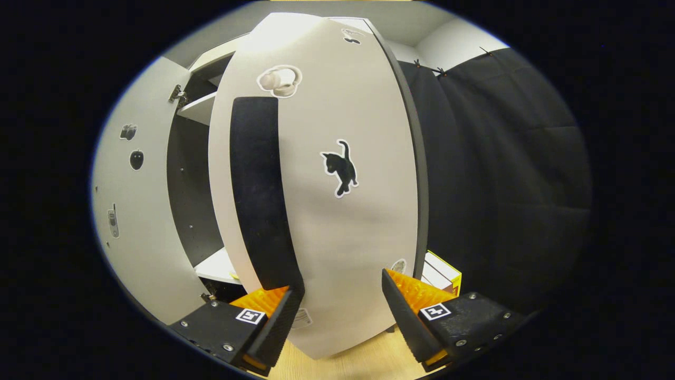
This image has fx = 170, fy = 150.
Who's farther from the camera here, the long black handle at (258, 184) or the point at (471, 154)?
The point at (471, 154).
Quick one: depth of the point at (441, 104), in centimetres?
Approx. 68.5 centimetres.
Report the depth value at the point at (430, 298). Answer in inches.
Approx. 3.0 inches.
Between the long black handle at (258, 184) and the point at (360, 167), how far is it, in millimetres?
Approx. 92 millimetres.
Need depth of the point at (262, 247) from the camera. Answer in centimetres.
Approx. 10.2 centimetres.
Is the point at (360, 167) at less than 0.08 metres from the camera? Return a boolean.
False
